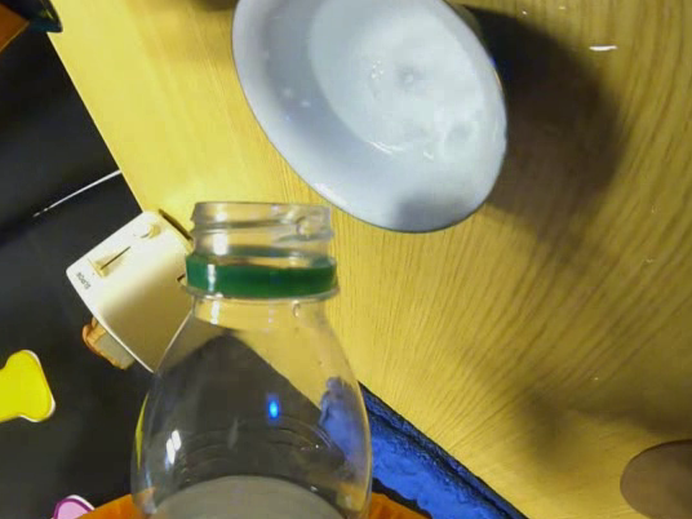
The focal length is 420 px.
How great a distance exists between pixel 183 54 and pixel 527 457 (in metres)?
0.399

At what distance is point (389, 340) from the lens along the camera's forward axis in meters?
0.302

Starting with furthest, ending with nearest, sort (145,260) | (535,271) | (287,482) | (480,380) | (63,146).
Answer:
(63,146) → (145,260) → (480,380) → (535,271) → (287,482)

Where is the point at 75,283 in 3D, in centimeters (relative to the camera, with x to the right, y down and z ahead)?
(-32.8, 2.7, 42.7)

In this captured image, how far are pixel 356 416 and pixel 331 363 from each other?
0.054ft

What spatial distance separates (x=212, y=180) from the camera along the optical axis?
352mm

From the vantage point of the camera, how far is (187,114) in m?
0.296

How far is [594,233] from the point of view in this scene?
0.422 feet

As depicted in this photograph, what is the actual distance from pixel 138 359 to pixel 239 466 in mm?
499

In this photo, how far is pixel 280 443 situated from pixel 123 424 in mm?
523

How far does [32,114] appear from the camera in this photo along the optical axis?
2.090ft

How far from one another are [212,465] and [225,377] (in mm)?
22

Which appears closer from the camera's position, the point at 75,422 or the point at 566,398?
the point at 566,398

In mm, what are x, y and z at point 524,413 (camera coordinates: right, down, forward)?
(118, 102, 226)

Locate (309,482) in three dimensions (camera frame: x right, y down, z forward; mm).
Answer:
(-6, 54, 77)

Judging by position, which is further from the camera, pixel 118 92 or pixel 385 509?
pixel 118 92

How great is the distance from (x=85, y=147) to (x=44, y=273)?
12.88 inches

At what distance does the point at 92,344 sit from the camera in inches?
18.54

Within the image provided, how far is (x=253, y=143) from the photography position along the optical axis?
0.268 meters

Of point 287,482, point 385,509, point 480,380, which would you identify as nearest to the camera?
point 287,482

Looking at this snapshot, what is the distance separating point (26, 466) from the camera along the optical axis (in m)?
0.358

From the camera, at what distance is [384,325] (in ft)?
0.963

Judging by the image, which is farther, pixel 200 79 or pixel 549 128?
pixel 200 79
